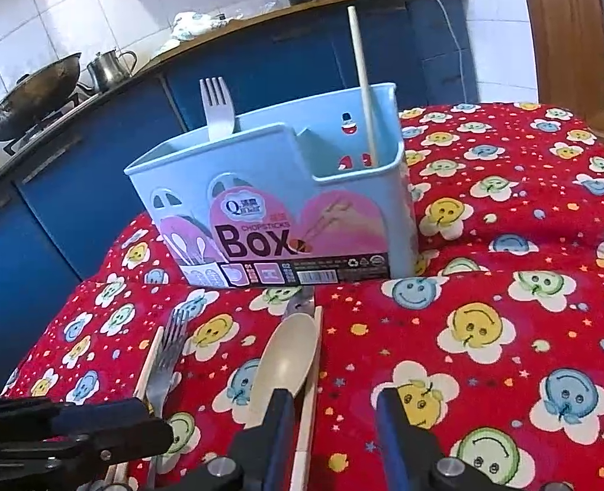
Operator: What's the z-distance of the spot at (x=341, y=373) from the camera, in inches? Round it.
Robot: Approximately 7 in.
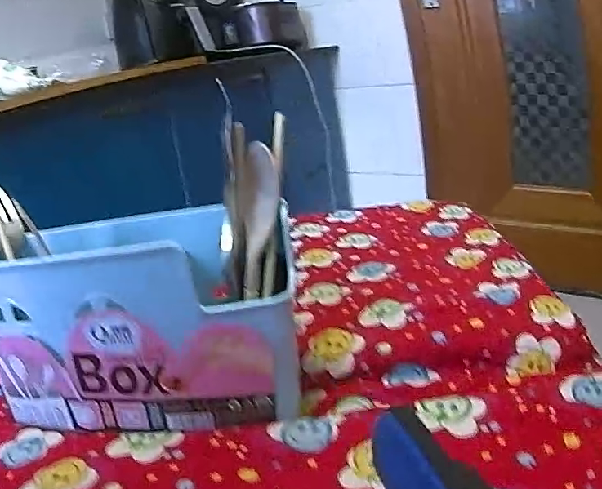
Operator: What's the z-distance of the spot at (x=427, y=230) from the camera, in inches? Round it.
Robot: Approximately 19 in.
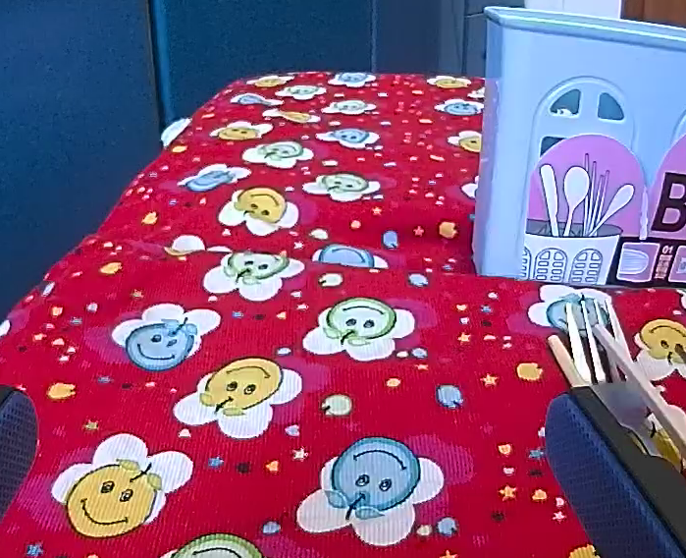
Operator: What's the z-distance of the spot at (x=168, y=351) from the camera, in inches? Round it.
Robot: Approximately 8 in.
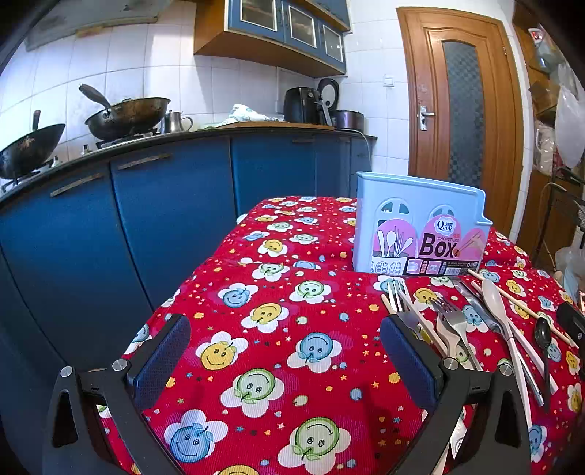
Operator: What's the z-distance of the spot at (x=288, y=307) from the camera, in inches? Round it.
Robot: Approximately 8 in.
